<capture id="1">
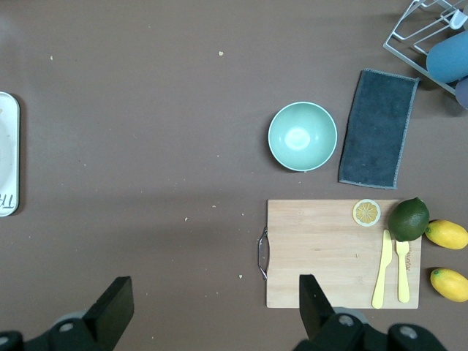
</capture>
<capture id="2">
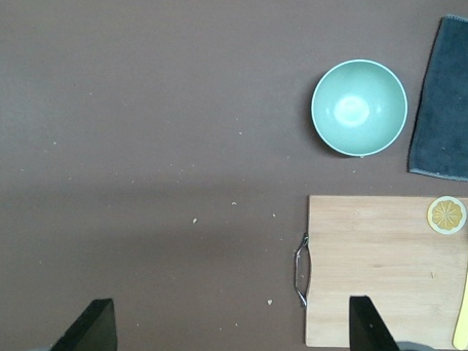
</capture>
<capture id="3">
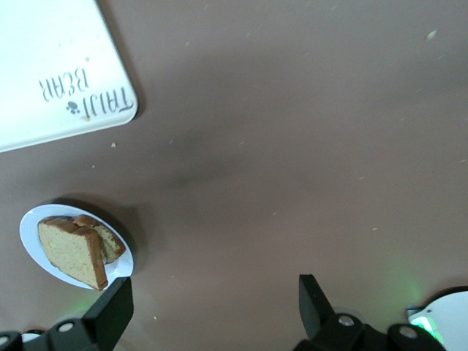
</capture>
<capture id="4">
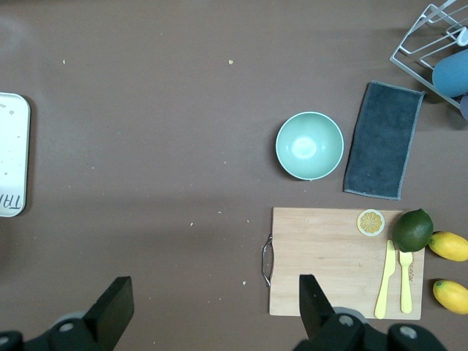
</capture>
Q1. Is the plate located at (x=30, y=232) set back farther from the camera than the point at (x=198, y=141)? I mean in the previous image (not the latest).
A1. Yes.

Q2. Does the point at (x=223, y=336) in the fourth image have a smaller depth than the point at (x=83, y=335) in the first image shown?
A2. No.

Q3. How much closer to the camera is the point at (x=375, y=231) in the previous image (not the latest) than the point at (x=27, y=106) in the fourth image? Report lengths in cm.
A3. 13.8 centimeters.

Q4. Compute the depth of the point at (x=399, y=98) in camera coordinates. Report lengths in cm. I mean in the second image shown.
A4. 53.6 centimeters.

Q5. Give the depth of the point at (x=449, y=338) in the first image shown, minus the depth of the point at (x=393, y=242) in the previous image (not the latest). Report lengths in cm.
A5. 15.4 centimeters.

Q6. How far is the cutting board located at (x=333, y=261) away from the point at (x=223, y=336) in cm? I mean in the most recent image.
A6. 29.3 centimeters.

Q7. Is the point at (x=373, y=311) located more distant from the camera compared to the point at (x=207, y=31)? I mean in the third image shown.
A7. Yes.

